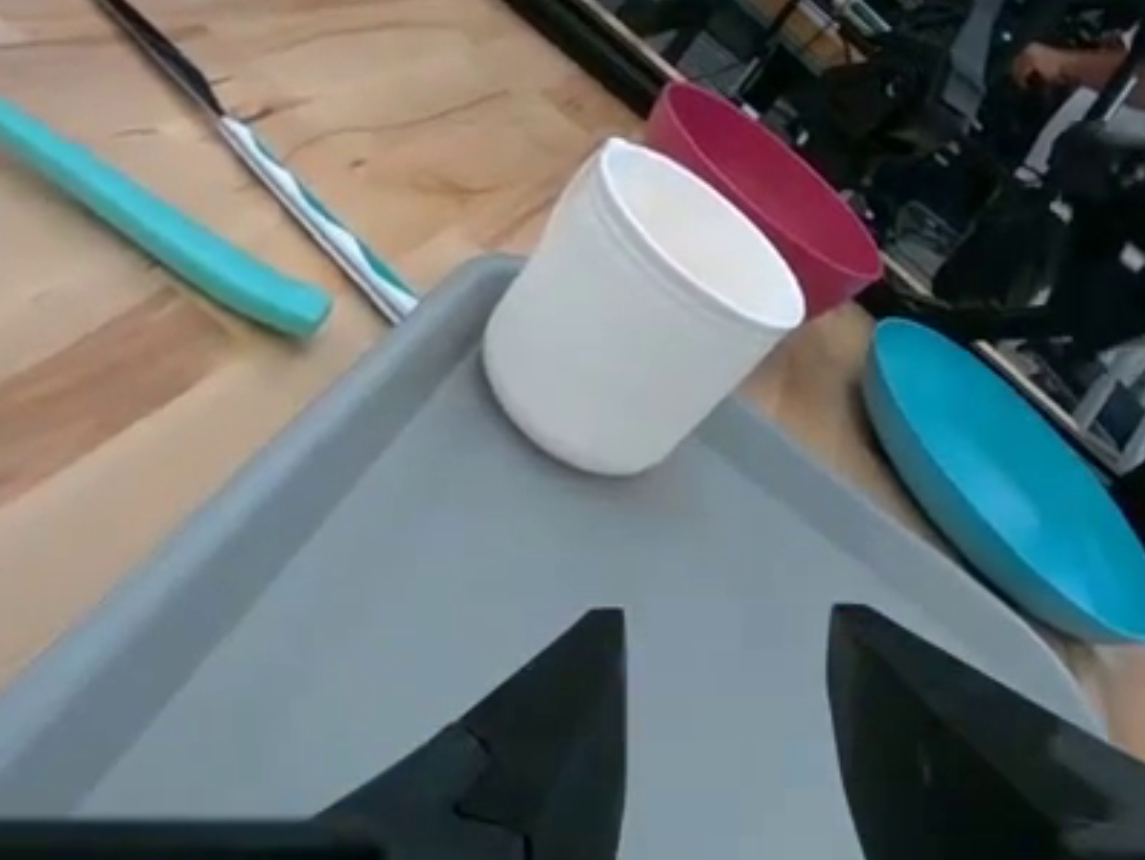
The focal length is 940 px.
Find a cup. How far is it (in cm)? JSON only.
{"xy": [651, 306], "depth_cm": 28.2}
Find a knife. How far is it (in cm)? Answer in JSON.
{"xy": [389, 291], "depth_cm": 32.9}
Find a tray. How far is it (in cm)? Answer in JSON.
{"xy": [401, 547], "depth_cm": 26.3}
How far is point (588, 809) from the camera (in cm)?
7.3
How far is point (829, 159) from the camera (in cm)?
69.3
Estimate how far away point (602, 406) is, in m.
0.309
